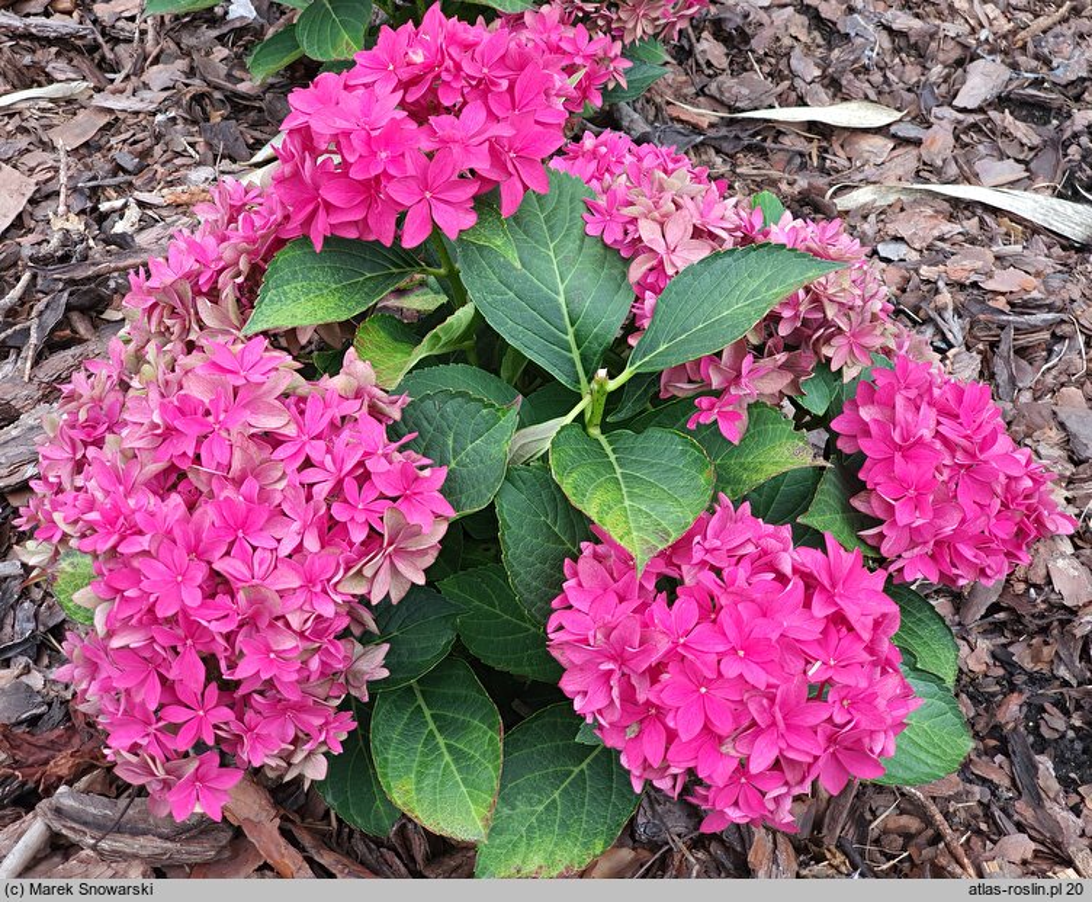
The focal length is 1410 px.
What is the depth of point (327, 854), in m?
0.659
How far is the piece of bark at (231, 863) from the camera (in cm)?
65.0
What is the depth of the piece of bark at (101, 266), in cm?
87.5
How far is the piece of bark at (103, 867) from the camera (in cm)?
63.5
